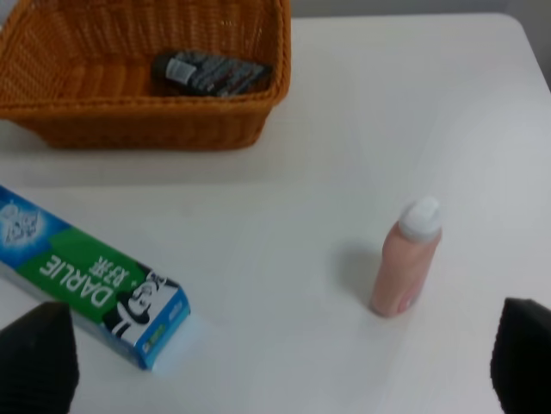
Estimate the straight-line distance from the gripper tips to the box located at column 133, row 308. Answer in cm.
Estimated at 30.2 cm.
